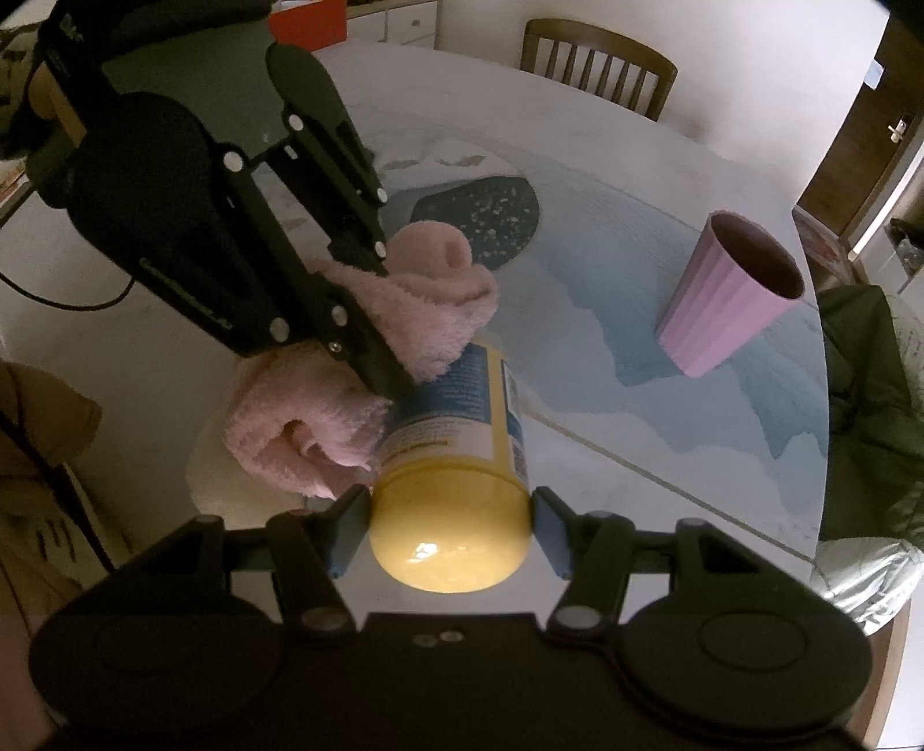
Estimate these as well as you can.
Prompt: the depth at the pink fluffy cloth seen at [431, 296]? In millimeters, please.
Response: 161 millimeters

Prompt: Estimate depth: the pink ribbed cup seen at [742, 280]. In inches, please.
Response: 7.5 inches

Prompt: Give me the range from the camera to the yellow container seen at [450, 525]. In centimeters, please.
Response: 12.1 centimeters

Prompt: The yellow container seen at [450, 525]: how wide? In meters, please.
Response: 0.049 meters

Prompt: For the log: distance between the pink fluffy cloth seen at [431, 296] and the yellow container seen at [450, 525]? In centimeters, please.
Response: 8.5 centimeters

